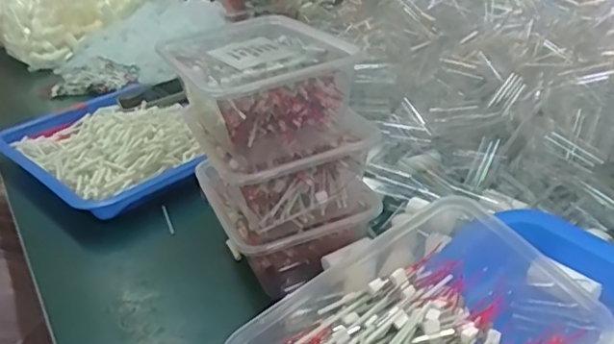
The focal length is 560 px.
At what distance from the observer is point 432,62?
607 millimetres

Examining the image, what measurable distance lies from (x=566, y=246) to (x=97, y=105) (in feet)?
2.34

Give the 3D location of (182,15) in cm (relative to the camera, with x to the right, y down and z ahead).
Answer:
(-27.2, -34.1, 123.3)

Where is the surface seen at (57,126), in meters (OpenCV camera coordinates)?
(-0.358, -0.065, 0.809)

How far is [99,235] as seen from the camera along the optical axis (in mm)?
565

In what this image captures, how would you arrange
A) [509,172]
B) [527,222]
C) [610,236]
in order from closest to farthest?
[527,222] → [610,236] → [509,172]

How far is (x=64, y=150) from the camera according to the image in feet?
2.29

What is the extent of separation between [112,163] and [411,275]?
0.44 metres

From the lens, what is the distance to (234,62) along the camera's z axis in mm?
411

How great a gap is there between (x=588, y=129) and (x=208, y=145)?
337mm

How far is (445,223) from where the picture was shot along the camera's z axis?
0.46 m

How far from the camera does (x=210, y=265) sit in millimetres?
496

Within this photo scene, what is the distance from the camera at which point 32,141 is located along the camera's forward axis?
77.4 centimetres

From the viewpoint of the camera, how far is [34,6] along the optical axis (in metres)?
1.27

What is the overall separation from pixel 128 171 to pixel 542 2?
0.66 m

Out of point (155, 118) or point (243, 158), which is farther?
point (155, 118)

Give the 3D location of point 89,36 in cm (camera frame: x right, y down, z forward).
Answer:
(-47.5, -29.6, 123.7)

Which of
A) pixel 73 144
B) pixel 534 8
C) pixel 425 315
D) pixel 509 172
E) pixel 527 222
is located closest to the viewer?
pixel 425 315

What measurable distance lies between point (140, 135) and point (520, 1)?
59.7 centimetres

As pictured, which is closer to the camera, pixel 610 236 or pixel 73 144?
pixel 610 236

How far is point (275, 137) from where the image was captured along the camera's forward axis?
421 mm

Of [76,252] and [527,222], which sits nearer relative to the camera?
[527,222]

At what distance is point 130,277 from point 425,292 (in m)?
0.29
